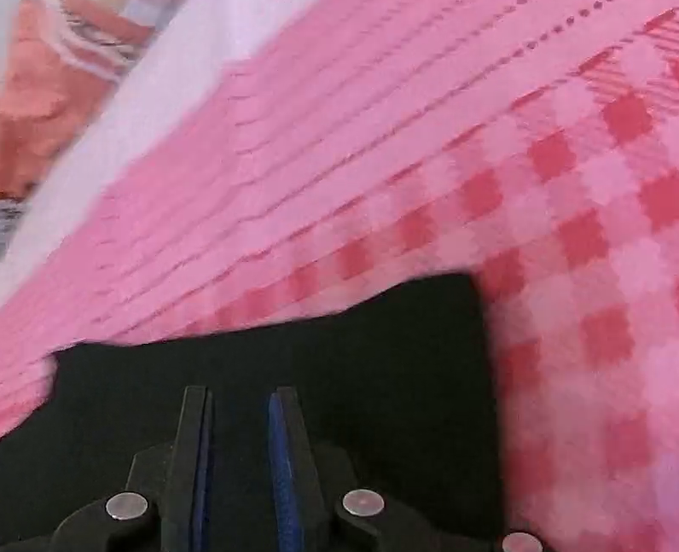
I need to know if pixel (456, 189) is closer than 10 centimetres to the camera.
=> No.
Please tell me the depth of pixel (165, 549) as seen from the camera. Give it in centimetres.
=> The camera is 6.7 centimetres from pixel (165, 549).
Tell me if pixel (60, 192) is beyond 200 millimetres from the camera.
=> Yes.
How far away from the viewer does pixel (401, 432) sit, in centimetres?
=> 13.5 centimetres from the camera.
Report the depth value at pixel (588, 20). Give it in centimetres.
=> Around 13.8 centimetres.
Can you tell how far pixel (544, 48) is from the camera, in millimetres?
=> Approximately 149 millimetres.
